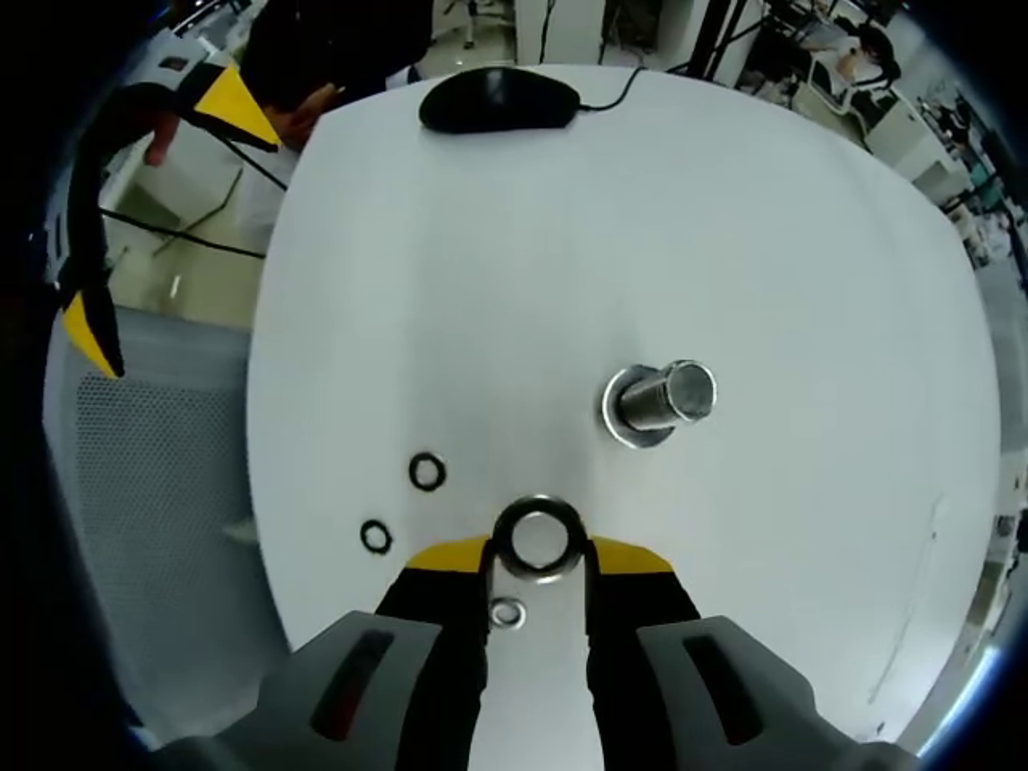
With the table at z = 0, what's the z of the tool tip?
About 2.5 cm.
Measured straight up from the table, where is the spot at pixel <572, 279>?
About 0.0 cm.
